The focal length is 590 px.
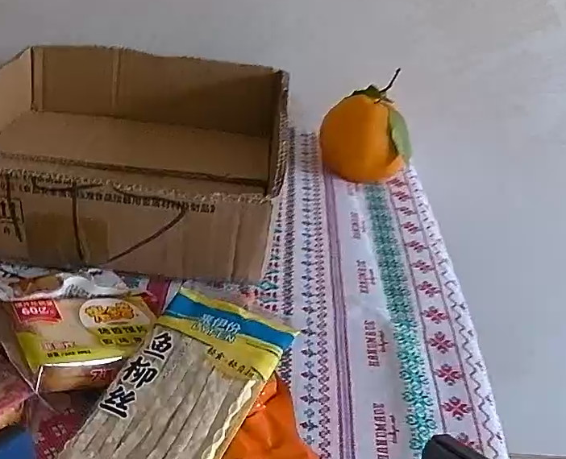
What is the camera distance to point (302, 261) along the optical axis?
42.9 cm

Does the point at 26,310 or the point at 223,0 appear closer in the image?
the point at 26,310

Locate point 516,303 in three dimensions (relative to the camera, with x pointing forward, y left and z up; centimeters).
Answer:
(74.2, -30.7, -9.0)

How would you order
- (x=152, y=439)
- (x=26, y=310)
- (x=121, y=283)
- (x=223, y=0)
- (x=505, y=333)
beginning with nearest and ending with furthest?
(x=152, y=439) < (x=26, y=310) < (x=121, y=283) < (x=223, y=0) < (x=505, y=333)

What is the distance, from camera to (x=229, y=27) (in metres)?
0.571

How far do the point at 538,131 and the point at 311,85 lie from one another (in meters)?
0.257

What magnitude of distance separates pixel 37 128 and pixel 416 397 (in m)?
0.404

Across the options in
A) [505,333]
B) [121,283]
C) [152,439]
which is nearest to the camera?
[152,439]

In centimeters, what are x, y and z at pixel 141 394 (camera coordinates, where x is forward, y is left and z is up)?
(26.1, 6.4, -7.5)

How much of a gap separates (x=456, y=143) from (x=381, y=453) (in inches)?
16.66

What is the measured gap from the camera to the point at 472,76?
23.40 inches

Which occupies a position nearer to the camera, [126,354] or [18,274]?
[126,354]

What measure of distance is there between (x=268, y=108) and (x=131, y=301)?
0.293 m

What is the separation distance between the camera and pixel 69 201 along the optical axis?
33.8cm

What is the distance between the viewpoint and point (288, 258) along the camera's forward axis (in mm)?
428

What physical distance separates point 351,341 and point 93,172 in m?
0.240

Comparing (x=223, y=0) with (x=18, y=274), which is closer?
(x=18, y=274)

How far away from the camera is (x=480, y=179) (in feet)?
2.142

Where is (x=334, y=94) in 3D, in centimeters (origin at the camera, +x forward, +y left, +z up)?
(60.7, -5.4, 13.9)

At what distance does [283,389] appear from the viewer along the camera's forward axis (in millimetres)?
308

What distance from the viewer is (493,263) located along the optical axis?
71.0 cm

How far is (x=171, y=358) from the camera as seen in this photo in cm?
27.7

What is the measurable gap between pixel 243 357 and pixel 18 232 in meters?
0.173
